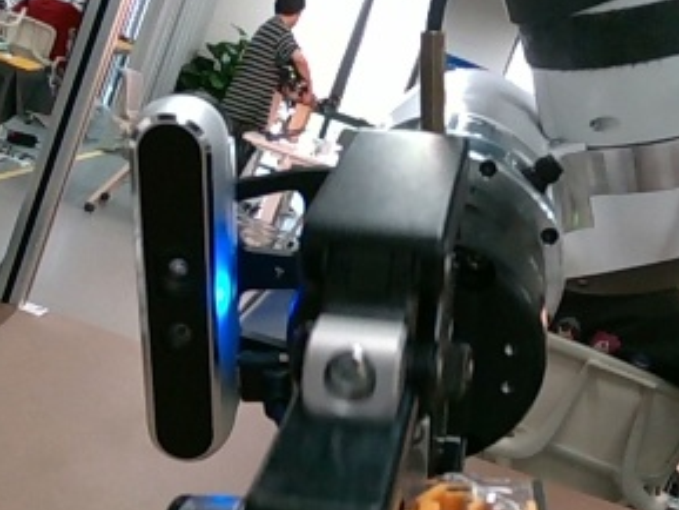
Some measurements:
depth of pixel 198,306 roughly 0.202 metres
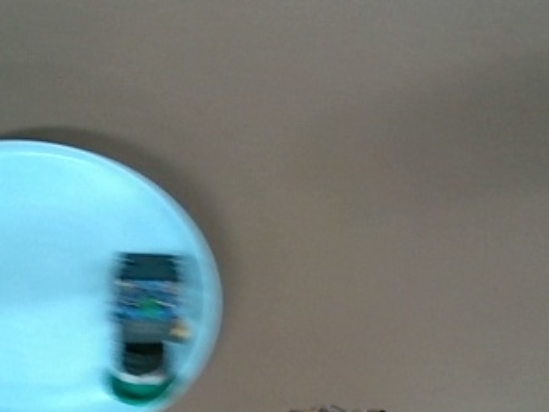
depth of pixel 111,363 roughly 0.378 metres
